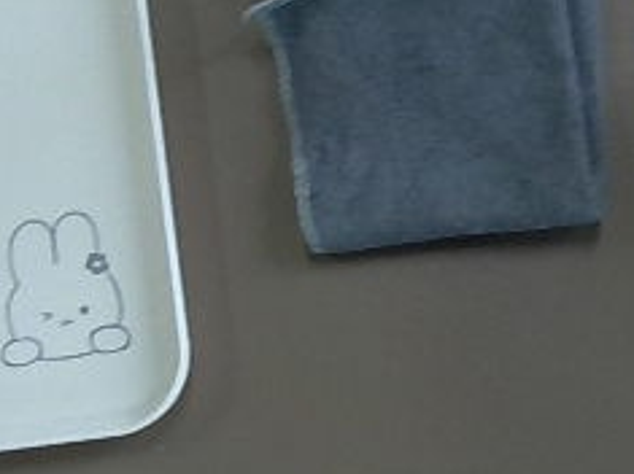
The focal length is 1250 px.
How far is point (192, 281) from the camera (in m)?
0.530
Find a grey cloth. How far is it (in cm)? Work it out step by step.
Location: (441, 49)
Opposite edges: (284, 102), (600, 65)
Span in the image = √((600 − 284)² + (102 − 65)²) = 318 px
True span ≈ 13.1 cm
Depth = focal length × true span ÷ span in the image = 1250 × 13.1 ÷ 318 = 51.5 cm
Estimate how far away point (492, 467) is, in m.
0.503
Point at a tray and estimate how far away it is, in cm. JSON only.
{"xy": [20, 321], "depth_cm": 54.1}
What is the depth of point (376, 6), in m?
0.512
